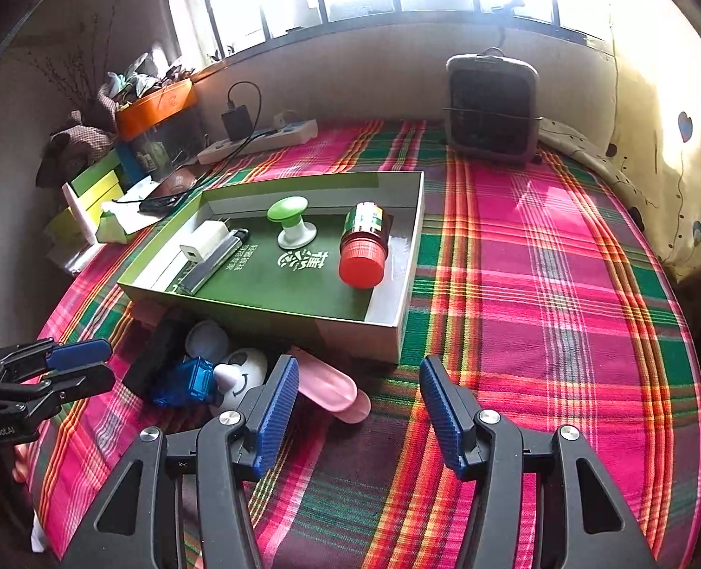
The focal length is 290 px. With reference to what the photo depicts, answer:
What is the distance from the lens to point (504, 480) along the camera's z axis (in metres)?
0.05

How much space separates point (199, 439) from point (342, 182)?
22.0 cm

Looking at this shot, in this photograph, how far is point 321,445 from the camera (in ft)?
0.40

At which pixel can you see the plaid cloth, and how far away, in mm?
[558, 276], 162 mm

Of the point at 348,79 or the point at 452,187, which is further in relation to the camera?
the point at 348,79

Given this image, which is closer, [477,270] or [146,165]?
[477,270]

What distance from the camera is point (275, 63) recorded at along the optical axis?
450 mm

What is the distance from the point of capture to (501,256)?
184mm

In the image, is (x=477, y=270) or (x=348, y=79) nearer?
(x=477, y=270)

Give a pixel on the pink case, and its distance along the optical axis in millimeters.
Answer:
[333,388], 117 millimeters

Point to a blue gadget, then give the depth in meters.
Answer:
(187, 381), 0.125 meters

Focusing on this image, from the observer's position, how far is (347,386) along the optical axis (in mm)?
115

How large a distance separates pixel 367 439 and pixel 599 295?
0.18m

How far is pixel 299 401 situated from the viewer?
0.454ft

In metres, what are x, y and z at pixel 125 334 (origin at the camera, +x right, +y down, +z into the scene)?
(-0.207, 0.045, 0.198)

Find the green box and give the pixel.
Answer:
[405, 304]

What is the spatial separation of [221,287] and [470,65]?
0.34 m

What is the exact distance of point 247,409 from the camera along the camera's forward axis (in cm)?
8.0

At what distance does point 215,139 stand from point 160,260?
0.56 m

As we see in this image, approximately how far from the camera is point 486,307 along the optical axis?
157 millimetres

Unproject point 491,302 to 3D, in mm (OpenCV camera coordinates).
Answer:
(86, 11, 159)
